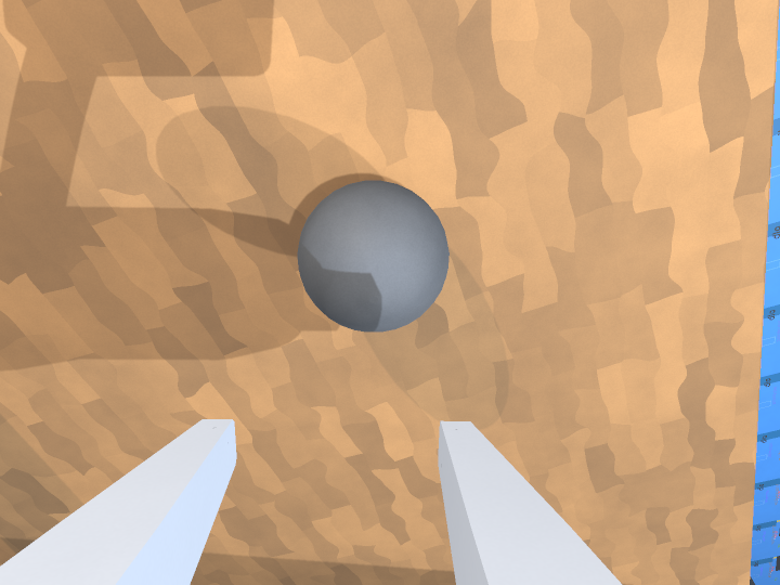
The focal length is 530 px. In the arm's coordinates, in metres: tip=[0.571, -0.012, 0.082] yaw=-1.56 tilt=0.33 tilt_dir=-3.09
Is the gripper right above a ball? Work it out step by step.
Ball: pixel (373, 256)
Spot straight below the gripper: (351, 247)
Error right in the picture ≈ 0.009 m
Error up in the picture ≈ -0.003 m
Picture right, in the arm's axes = (cos(yaw), sin(yaw)) = (cos(-1.56), sin(-1.56)) = (0.011, -1.000)
Picture up, in the arm's axes = (-sin(yaw), cos(yaw)) = (1.000, 0.011)
Move = error right × picture right + error up × picture up = 0.009 × (0.011, -1.000) + (-0.003) × (1.000, 0.011) = (-0.003, -0.009) m
Target = tip + move = (0.571, -0.012) + (-0.003, -0.009) = (0.568, -0.021) m
Distance to move = √((-0.003)² + (-0.009)²) = 0.009 m
Lined up (within 0.02 m)? 0.009 < 0.02, so yes
